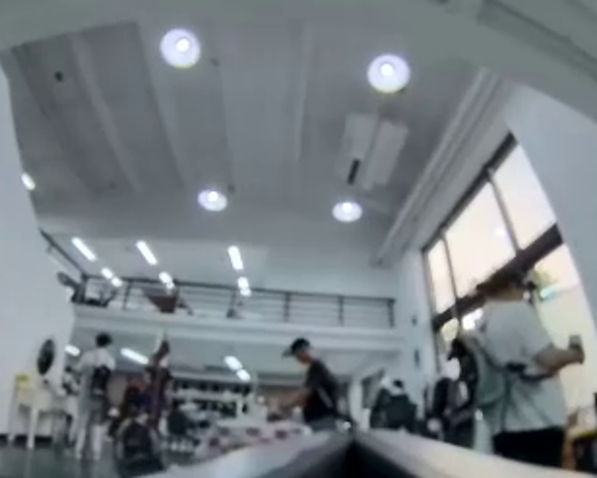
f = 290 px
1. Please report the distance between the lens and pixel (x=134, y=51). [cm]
437.8
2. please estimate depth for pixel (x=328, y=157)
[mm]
5963
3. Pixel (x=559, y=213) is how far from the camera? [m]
2.312
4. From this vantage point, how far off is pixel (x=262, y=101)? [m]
5.115
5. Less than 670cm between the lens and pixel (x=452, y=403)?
Yes.
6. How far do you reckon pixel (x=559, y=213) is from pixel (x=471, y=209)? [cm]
236.0
